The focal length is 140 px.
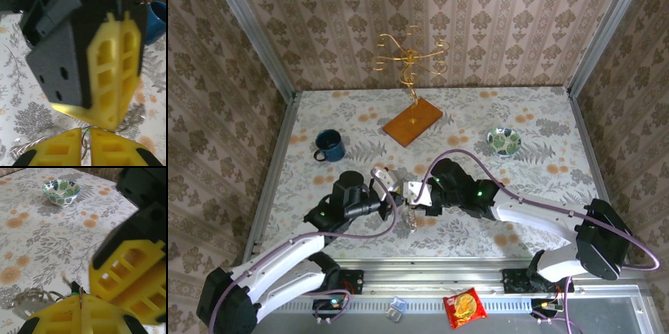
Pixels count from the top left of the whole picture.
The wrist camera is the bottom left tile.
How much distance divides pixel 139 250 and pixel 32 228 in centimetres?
35.0

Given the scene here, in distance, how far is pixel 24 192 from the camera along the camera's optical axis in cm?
49.2

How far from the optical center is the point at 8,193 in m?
0.474

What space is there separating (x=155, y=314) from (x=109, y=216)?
0.400 meters

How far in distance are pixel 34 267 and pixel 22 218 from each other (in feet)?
0.599

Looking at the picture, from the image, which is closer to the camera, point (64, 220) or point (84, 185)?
point (64, 220)

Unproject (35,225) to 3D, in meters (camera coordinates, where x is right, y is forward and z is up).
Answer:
(-0.138, 0.382, 0.073)

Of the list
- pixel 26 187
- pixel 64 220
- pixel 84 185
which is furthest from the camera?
pixel 84 185

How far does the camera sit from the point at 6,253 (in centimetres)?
30.9

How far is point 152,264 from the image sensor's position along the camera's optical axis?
0.077m

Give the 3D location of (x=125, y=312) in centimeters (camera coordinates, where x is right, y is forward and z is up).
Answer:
(2.1, 6.7, -3.0)

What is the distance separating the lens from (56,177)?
601 millimetres

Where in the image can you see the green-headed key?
(77,293)

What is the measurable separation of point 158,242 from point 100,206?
44.3 centimetres

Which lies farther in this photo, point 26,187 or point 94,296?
point 26,187

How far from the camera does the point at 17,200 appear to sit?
45.3 cm

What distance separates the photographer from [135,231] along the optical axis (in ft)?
0.235

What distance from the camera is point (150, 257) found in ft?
0.247
